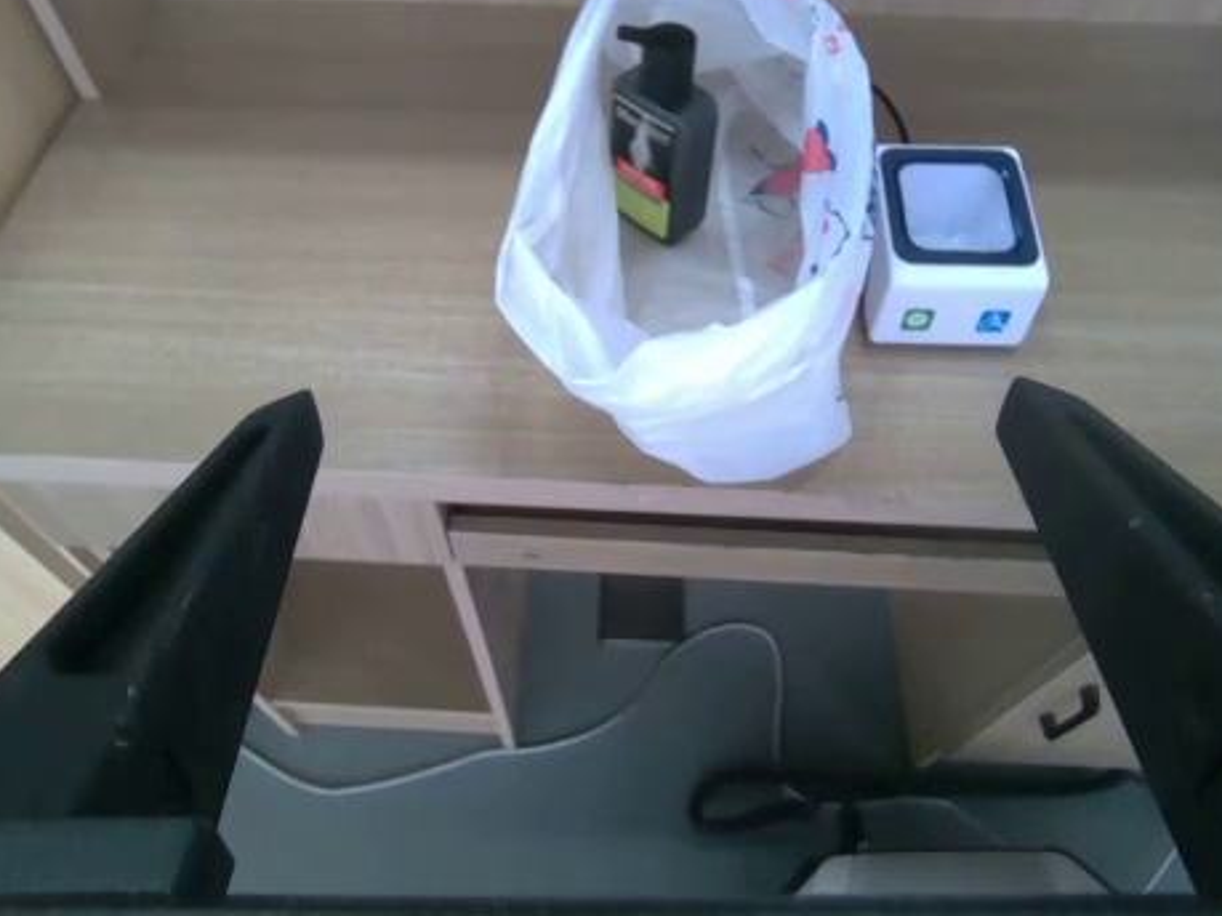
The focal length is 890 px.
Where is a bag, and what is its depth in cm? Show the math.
Location: (632, 339)
Endpoints: (518, 195), (870, 234)
Apparent size = sqrt((870 - 518)^2 + (234 - 195)^2) = 354 px
Real size ≈ 18.5 cm
Distance from the camera = focal length * real size / apparent size = 890 * 18.5 / 354 = 46.5 cm
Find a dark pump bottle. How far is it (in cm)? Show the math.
Location: (661, 105)
Endpoints: (657, 237), (670, 25)
Apparent size = sqrt((670 - 657)^2 + (237 - 25)^2) = 212 px
Real size ≈ 13.0 cm
Distance from the camera = focal length * real size / apparent size = 890 * 13.0 / 212 = 54.6 cm
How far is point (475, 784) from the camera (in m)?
1.088
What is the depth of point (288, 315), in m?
0.562
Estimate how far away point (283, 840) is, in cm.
105.7
